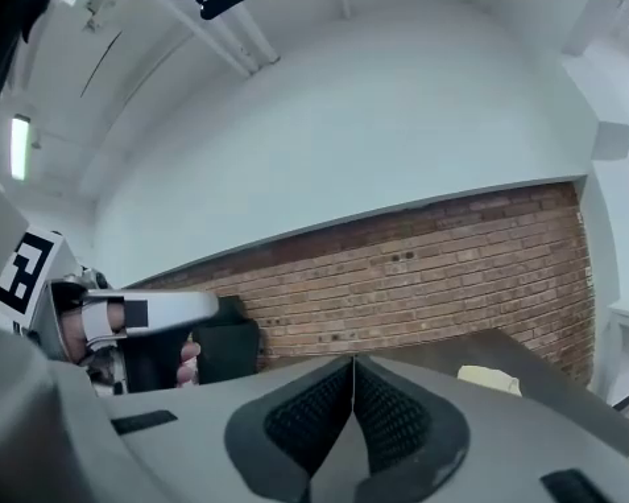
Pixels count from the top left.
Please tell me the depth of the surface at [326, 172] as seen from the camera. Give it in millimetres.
Maybe 917 millimetres.
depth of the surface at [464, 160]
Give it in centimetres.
Depth: 65.9 centimetres.
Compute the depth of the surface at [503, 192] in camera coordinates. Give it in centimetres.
67.4 centimetres from the camera.
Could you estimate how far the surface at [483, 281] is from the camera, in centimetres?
Close to 69.7 centimetres.
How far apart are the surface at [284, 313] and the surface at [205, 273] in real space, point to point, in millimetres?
~710 millimetres
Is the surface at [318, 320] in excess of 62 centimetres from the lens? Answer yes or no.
yes
